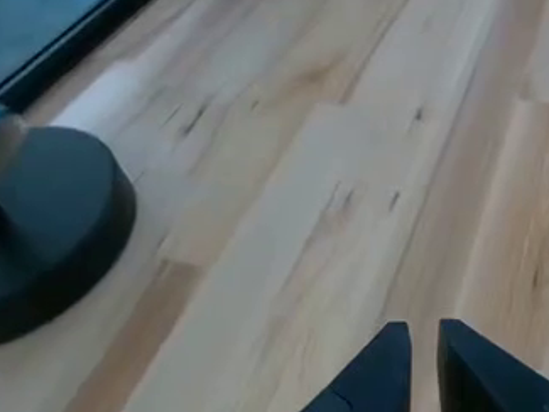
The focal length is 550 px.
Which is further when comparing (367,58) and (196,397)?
(367,58)

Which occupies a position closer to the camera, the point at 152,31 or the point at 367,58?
the point at 367,58

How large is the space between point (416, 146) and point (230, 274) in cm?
13.8

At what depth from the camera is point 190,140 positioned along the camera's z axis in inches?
15.55

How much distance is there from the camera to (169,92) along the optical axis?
445 mm

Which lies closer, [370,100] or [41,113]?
[370,100]

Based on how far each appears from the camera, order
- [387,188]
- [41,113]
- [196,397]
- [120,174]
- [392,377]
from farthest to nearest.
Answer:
[41,113]
[120,174]
[387,188]
[196,397]
[392,377]

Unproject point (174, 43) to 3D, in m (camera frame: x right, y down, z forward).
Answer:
(-0.081, -0.137, 0.497)

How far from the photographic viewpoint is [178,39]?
0.501 m

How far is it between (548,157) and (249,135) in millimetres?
194

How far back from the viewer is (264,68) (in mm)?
439

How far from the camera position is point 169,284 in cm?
30.8

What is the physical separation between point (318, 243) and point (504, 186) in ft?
0.361

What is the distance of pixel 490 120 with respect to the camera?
0.336 meters

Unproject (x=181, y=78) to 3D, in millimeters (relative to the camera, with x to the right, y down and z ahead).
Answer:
(-69, -98, 455)

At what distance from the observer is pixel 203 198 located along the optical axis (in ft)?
1.150

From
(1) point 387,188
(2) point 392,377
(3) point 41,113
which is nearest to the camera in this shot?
(2) point 392,377

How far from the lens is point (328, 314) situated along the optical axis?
267mm

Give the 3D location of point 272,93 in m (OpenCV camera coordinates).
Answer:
(0.001, -0.081, 0.412)

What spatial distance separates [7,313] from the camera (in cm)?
29.8

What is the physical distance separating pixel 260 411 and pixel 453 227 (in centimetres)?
13.7

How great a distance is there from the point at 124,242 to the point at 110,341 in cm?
6.5

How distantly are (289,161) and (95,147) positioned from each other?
11.9 cm
